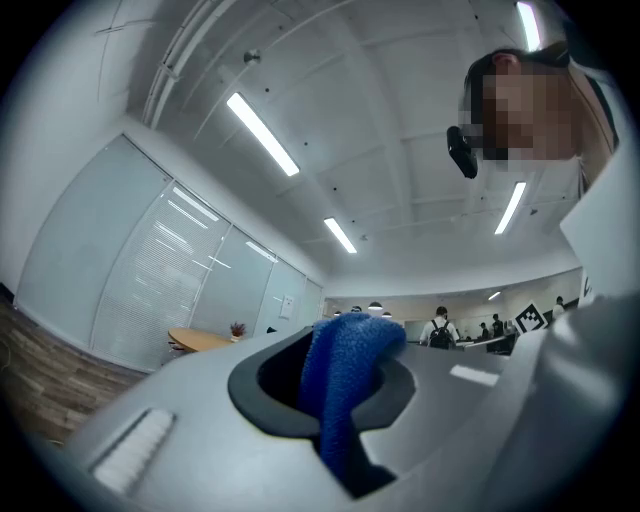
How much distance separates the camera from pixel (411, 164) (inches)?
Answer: Roughly 87.3 inches
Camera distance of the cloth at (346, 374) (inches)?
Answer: Roughly 2.6 inches
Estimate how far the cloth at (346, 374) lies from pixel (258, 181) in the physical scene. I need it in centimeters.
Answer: Roughly 333.3 centimeters
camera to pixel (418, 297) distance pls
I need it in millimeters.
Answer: Roughly 3186 millimeters
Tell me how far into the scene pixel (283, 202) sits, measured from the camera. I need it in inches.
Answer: Roughly 131.9 inches
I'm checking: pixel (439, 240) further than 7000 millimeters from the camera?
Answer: No
